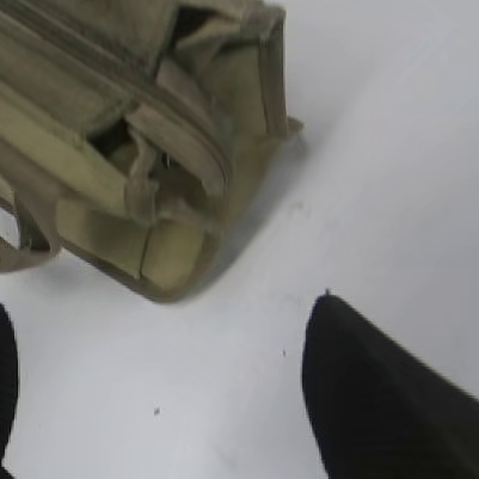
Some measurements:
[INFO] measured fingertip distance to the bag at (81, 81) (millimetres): 171
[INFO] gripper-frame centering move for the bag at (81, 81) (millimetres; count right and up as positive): -32, 24
